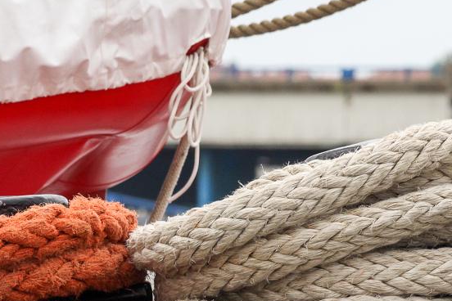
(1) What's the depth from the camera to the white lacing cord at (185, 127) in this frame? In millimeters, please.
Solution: 3285 mm
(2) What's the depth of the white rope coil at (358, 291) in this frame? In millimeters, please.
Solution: 2270 mm
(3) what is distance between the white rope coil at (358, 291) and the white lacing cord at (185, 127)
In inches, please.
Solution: 42.4 in
